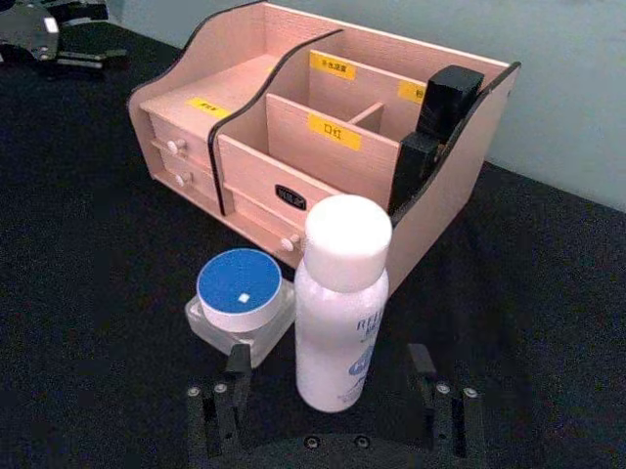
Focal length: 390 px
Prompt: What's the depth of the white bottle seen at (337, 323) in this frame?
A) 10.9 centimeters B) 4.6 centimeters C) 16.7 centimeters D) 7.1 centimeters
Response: C

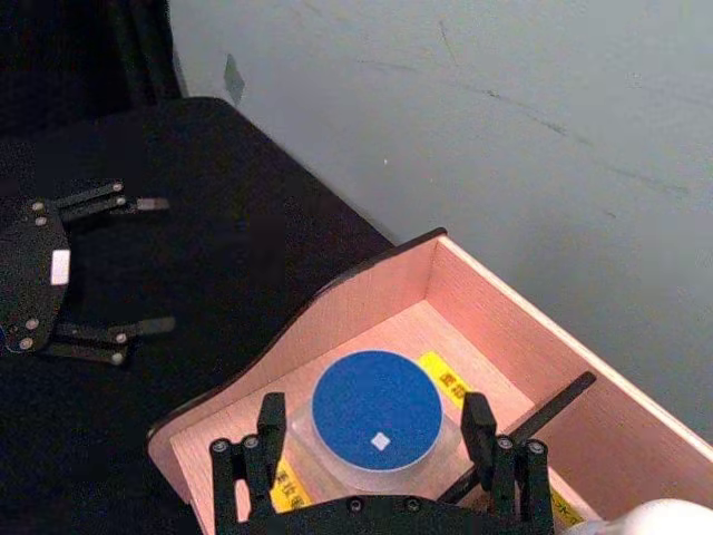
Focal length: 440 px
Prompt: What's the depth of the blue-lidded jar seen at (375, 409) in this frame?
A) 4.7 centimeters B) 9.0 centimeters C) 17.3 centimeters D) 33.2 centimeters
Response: C

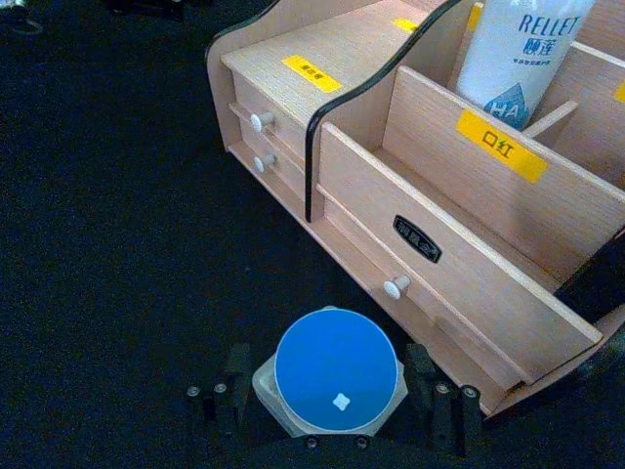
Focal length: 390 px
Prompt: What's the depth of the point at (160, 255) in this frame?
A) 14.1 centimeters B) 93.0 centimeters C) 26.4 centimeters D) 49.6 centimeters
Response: C

